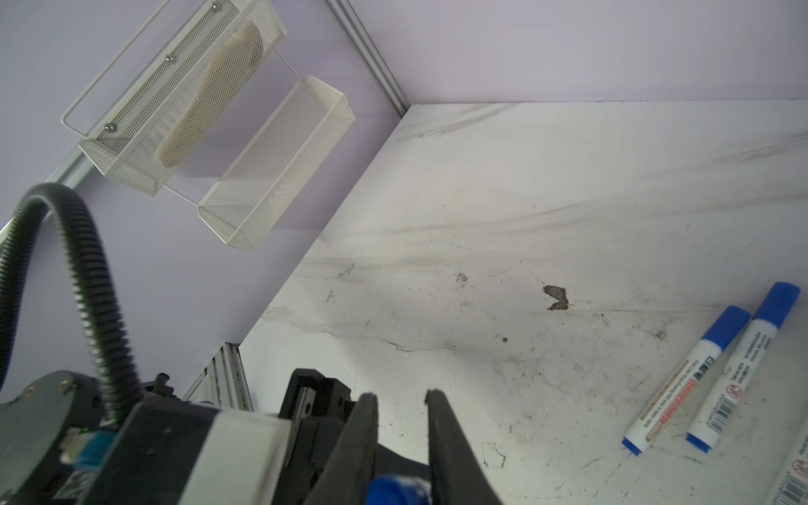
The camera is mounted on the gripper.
The straight-line distance between the gripper tips and the smooth blue cap located at (730, 321) is 0.297 metres.
